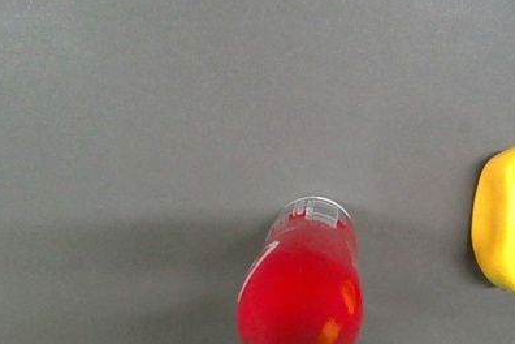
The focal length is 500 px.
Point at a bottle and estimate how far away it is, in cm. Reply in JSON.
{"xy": [302, 300], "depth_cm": 16.1}
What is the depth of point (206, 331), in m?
0.320
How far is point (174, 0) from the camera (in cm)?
28.0
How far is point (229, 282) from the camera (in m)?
0.313
